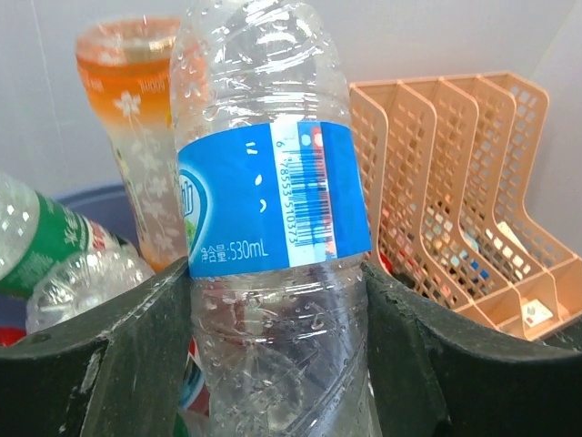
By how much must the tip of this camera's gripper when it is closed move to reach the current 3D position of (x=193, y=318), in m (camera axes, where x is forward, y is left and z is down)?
(-0.019, 0.027, 0.013)

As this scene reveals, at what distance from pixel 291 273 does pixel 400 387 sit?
0.042 meters

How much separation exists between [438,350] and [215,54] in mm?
105

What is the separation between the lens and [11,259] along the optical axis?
0.197 m

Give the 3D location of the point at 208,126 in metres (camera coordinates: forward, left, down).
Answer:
(0.122, 0.026, -0.029)

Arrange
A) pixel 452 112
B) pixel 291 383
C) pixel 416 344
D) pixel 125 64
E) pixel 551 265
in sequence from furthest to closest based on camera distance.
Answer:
pixel 551 265, pixel 452 112, pixel 125 64, pixel 291 383, pixel 416 344

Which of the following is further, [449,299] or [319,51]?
[449,299]

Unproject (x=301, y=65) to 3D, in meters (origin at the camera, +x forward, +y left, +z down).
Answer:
(0.124, -0.003, -0.048)

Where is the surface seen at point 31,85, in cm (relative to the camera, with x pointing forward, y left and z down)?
(38.5, 26.1, -13.4)

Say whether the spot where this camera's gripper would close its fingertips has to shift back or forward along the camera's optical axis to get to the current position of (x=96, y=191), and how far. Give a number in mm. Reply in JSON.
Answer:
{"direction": "forward", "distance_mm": 143}

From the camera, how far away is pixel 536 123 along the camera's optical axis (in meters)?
0.636

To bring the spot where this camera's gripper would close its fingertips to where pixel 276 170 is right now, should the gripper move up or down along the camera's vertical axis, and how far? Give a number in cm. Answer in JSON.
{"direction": "up", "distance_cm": 3.4}

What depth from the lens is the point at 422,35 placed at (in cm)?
58.6

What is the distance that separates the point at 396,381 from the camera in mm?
98

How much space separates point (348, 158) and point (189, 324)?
79 mm

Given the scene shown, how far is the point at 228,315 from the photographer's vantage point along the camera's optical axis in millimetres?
118

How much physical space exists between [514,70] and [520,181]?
215 mm

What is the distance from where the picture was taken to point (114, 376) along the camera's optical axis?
0.078m

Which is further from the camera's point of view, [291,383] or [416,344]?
[291,383]

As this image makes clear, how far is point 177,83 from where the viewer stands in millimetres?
133

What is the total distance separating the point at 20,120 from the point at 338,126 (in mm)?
408

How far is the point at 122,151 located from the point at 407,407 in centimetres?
19.2

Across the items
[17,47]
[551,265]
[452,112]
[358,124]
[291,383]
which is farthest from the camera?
[551,265]

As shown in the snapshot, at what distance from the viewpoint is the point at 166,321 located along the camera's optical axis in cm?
11.2

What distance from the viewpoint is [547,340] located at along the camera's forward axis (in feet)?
1.967

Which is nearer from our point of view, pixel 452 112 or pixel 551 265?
pixel 452 112

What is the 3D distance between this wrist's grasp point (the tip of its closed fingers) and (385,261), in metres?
0.522
